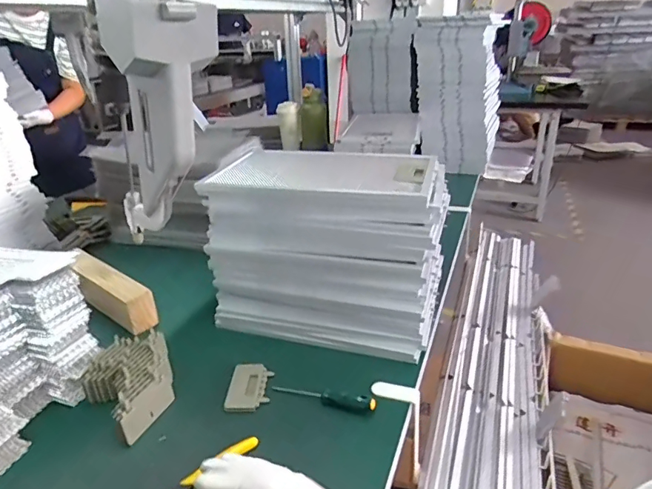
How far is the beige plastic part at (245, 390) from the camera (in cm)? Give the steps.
Opposite edges: (224, 400), (269, 400)
Physical span ≈ 6.2 cm
Span in pixels = 269 − 224 = 45 px
Focal length ≈ 470 px
Distance from the camera = focal length × physical span ÷ span in pixels = 470 × 6.2 ÷ 45 = 64.8 cm
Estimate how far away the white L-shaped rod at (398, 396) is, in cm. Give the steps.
Opposite edges: (372, 383), (418, 481)
Physical span ≈ 15.1 cm
Span in pixels = √((418 − 372)² + (481 − 383)²) = 108 px
Distance from the camera = focal length × physical span ÷ span in pixels = 470 × 15.1 ÷ 108 = 65.7 cm
